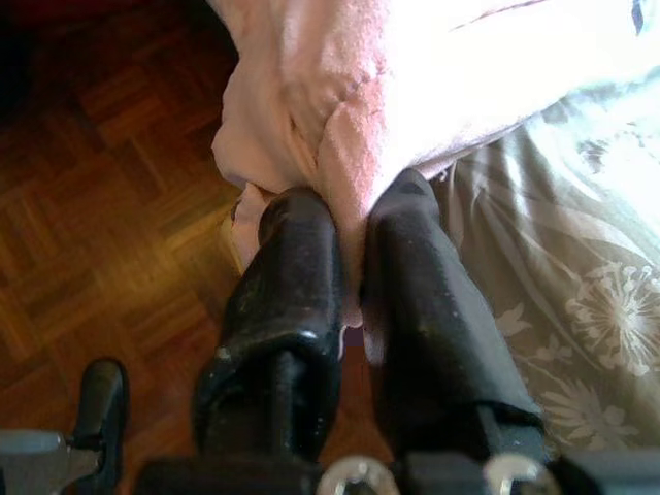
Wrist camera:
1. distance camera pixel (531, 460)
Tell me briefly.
In camera coordinates, pixel (531, 460) has a depth of 6.1 centimetres.
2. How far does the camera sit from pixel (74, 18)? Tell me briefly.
From the lens, pixel (74, 18) is about 85.2 centimetres away.
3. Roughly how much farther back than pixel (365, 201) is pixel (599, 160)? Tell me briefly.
How much farther pixel (599, 160) is than pixel (365, 201) from the camera: 26.3 centimetres.
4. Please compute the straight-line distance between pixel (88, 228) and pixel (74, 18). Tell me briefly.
The segment joining pixel (88, 228) and pixel (74, 18) has a length of 47.1 centimetres.
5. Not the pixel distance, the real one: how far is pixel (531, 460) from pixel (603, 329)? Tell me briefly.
A straight line from pixel (531, 460) to pixel (603, 329) would be 34.6 centimetres long.
